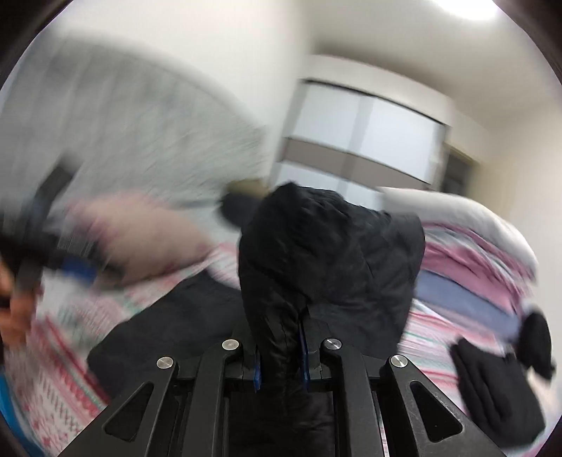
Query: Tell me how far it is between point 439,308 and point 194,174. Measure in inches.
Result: I get 50 inches.
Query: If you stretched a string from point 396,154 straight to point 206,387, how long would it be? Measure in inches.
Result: Looks like 103 inches.
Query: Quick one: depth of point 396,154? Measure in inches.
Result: Its depth is about 81 inches.
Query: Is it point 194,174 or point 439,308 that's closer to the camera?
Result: Should be point 439,308.
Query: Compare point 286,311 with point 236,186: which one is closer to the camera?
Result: It looks like point 286,311 is nearer.
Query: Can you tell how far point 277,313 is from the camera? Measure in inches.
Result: Point 277,313 sits about 3 inches away.
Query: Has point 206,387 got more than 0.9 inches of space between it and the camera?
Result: yes
